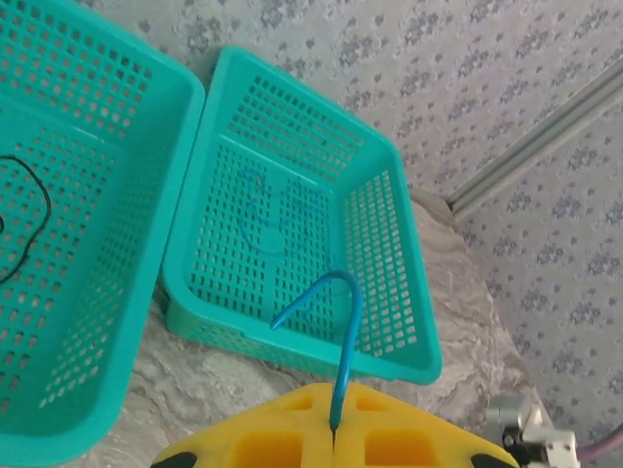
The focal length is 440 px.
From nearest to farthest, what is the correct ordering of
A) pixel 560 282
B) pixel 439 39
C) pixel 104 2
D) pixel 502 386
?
pixel 104 2
pixel 439 39
pixel 502 386
pixel 560 282

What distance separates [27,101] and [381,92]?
42.6 centimetres

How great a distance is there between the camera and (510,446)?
0.870 ft

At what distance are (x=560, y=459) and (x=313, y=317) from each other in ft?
0.90

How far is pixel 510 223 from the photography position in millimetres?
825

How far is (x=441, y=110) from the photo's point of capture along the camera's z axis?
2.241ft

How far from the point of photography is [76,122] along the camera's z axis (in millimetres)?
433

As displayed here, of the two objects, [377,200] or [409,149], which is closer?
[377,200]

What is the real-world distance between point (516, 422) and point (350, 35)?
45.5 centimetres

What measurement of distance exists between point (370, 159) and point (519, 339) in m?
0.46

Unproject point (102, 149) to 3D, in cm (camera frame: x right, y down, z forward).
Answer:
(-20.7, -8.3, 44.0)

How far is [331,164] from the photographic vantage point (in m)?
0.61

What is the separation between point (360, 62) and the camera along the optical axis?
1.874 feet

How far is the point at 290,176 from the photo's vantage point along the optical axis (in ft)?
1.96

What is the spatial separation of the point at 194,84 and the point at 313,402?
393 millimetres

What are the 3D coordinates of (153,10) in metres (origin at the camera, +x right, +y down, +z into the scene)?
(-0.161, -0.228, 0.456)

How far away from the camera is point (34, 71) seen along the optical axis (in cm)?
40.4

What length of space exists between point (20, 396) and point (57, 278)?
9.2 cm

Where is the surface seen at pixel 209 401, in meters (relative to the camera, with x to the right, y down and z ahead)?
(-0.085, 0.139, 0.364)

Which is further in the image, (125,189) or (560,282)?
(560,282)

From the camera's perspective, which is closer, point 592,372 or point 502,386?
point 502,386

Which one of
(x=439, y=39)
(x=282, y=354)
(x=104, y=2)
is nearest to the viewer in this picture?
(x=282, y=354)

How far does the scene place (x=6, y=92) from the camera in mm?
409
